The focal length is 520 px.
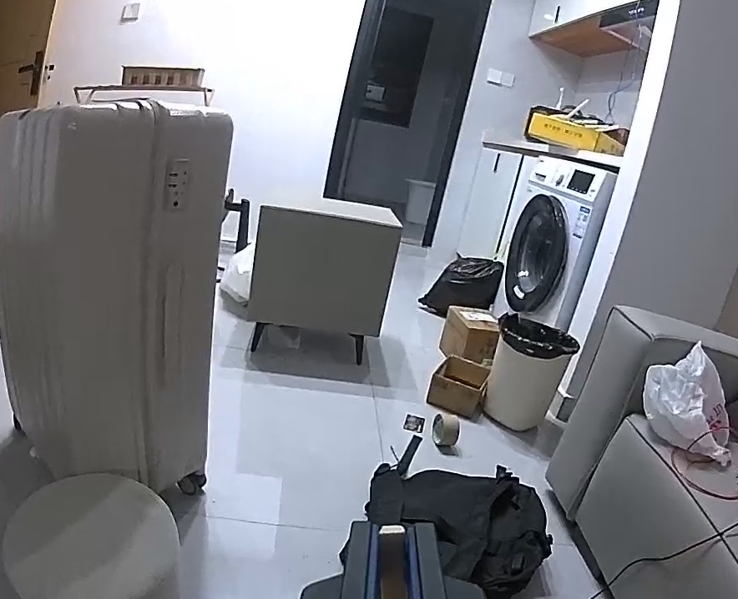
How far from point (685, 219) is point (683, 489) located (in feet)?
3.38

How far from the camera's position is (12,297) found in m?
0.79

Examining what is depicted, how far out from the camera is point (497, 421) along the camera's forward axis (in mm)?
1488

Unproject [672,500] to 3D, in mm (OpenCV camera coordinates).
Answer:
(523, 319, 722)

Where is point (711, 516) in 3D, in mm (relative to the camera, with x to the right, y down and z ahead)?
(551, 316, 635)

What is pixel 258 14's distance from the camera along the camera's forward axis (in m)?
2.29

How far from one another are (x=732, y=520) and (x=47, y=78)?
2.81 m

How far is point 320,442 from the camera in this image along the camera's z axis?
1242 millimetres

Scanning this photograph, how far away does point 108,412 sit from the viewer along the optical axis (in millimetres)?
736

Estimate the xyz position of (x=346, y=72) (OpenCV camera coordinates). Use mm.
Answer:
(-122, -1172, 2462)

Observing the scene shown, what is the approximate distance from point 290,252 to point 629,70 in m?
2.18

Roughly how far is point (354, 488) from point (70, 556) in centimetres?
67.3

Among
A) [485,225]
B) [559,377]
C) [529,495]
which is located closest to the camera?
[529,495]

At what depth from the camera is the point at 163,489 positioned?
0.88 m

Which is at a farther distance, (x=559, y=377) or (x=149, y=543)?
(x=559, y=377)

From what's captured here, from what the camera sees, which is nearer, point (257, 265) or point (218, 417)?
point (218, 417)

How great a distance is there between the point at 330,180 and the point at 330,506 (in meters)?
2.05

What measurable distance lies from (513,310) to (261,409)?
1.06 m

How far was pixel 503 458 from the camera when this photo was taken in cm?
130.3

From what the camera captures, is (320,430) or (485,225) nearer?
(320,430)

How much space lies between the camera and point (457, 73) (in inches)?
121.15

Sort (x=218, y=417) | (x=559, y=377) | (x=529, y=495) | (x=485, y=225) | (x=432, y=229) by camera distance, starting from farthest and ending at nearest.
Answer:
(x=432, y=229) → (x=485, y=225) → (x=559, y=377) → (x=218, y=417) → (x=529, y=495)

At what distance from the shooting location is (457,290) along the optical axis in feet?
7.25
